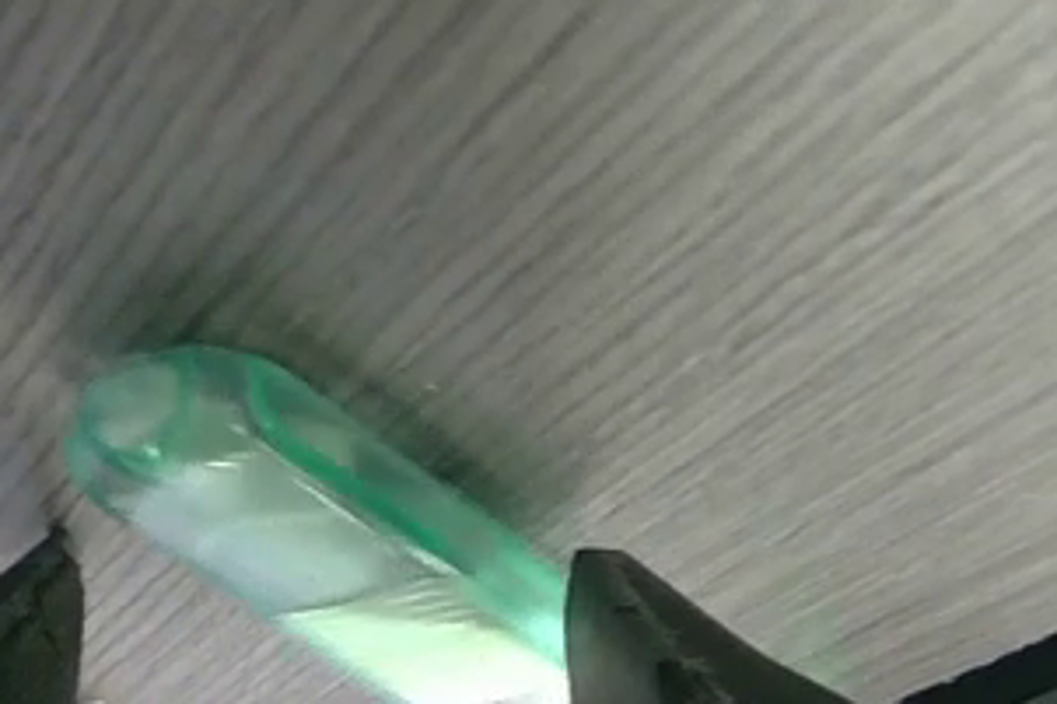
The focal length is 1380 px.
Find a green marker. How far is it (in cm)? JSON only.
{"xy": [313, 534], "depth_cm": 12.4}
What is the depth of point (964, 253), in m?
0.120
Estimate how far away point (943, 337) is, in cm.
13.2
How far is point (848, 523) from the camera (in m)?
0.168
